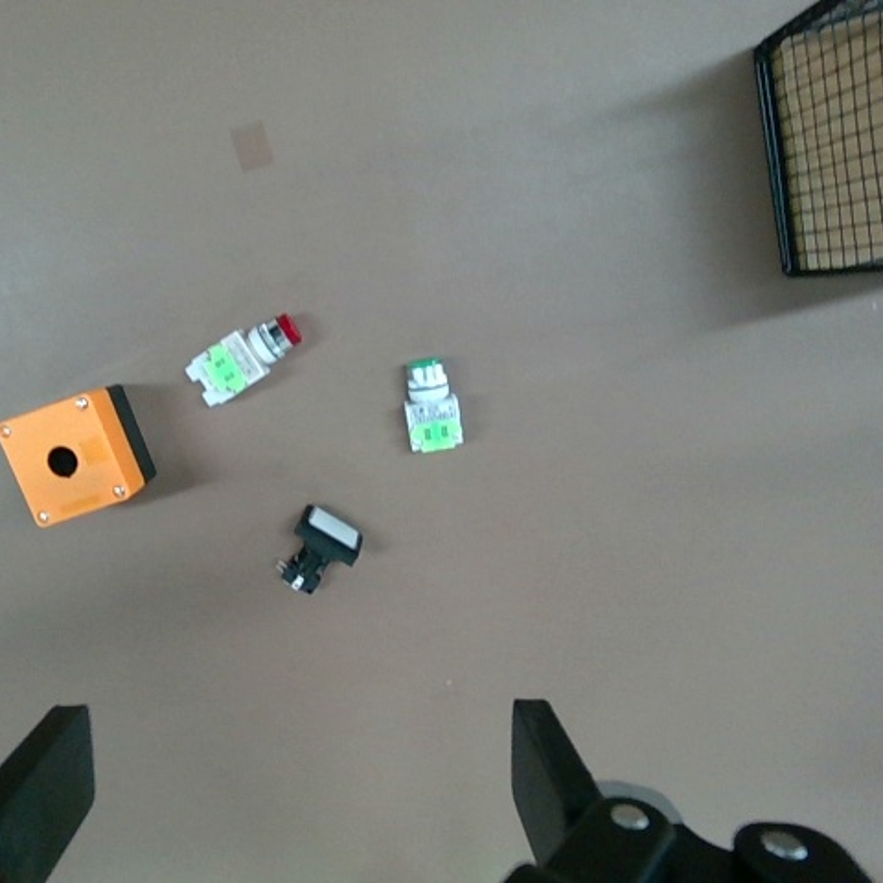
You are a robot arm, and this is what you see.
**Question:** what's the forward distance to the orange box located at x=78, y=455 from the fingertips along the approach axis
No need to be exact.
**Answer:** 0.32 metres

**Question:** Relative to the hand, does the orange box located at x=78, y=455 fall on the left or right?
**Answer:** Left

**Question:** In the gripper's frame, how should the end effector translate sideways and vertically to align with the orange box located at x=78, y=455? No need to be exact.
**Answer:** Left 0.18 metres, up 0.03 metres

